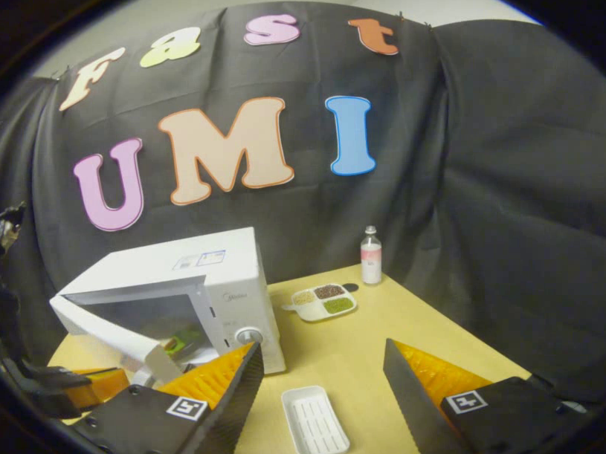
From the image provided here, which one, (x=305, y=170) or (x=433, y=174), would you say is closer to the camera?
(x=305, y=170)

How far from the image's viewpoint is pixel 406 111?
0.677 meters

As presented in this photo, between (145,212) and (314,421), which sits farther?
(145,212)

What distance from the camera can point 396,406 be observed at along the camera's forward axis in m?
0.248

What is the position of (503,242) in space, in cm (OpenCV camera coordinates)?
(65.3, 3.9, 57.9)

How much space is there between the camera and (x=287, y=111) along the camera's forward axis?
60.5 cm

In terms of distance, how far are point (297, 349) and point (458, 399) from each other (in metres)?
0.443

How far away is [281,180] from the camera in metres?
0.662

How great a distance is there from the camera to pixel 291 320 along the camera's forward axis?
53.7cm

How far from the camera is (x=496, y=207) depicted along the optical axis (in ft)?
1.936

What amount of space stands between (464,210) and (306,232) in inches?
22.48

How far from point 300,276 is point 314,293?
135mm

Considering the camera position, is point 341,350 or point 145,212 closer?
point 341,350

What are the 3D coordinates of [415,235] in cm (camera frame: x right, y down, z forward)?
(43.1, 3.2, 85.1)

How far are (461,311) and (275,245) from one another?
81.0cm

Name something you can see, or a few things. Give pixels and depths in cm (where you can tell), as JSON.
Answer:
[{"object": "small bottle", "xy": [371, 255], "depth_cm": 62.7}, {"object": "table", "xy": [362, 345], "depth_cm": 41.6}, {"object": "microwave", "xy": [214, 271], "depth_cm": 32.2}, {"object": "divided plate", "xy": [322, 302], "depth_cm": 58.6}, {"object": "white empty tray", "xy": [315, 420], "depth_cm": 23.6}, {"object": "door", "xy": [102, 330]}]

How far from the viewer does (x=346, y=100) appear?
628 millimetres

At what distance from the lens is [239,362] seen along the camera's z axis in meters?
0.105
